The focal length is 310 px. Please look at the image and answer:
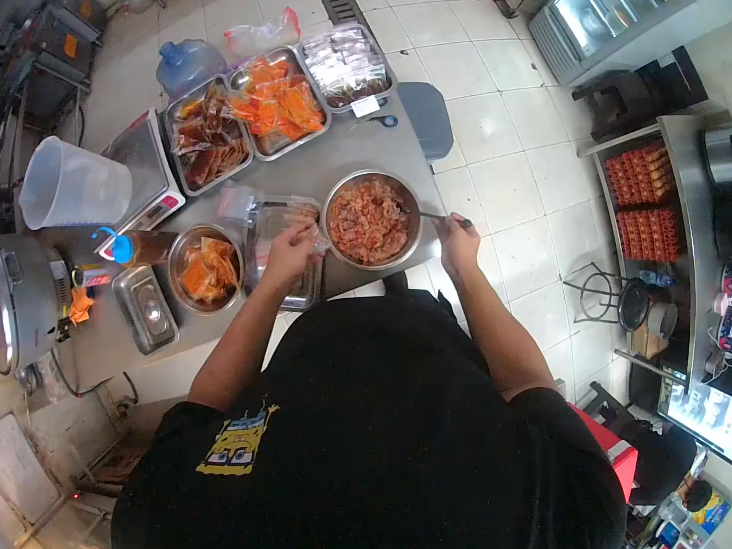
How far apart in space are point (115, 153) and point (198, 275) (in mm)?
458

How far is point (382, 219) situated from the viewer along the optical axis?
0.673 meters

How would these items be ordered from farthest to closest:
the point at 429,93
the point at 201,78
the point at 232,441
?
the point at 429,93, the point at 201,78, the point at 232,441

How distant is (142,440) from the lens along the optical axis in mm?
1264

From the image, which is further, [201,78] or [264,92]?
[201,78]

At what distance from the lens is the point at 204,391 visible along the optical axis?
1.358ft

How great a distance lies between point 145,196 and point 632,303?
6.561 feet

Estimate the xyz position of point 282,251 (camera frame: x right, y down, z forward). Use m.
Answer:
(-0.150, -0.041, 0.541)

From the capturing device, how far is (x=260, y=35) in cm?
101.1

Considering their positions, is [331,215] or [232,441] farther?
[331,215]

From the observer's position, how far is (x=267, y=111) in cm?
66.4

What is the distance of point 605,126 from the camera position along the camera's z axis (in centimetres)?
139.3

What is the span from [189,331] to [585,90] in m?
2.407

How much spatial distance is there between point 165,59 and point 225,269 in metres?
0.793

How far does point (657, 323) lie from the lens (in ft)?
4.041

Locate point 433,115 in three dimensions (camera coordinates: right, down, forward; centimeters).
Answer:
(25.8, -61.6, 106.5)

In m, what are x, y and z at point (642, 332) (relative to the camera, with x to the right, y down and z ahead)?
(1.721, 0.357, 1.325)

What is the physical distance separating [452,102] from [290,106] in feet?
4.112

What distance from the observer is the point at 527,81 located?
1.467 m

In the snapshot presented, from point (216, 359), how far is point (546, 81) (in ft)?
7.264

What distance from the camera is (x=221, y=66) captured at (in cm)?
82.1

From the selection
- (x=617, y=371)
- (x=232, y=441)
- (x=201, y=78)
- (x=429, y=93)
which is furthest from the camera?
(x=617, y=371)

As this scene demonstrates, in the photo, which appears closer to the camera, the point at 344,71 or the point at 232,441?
the point at 232,441
